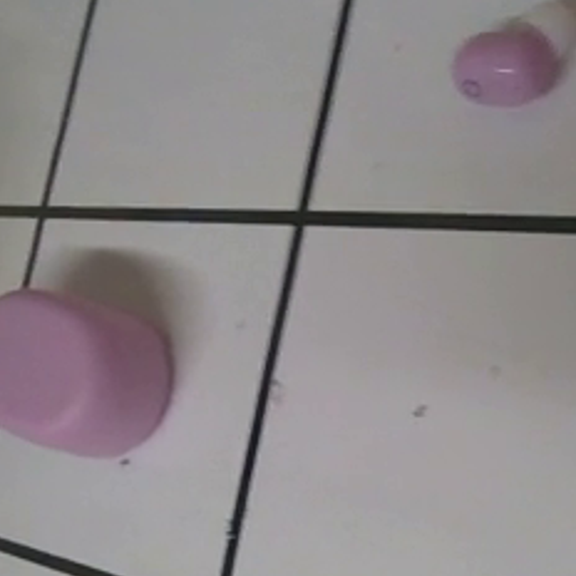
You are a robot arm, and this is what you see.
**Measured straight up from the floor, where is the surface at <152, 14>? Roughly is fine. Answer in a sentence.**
Its height is 0 cm.

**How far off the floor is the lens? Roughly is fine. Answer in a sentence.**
It's 19 cm up.

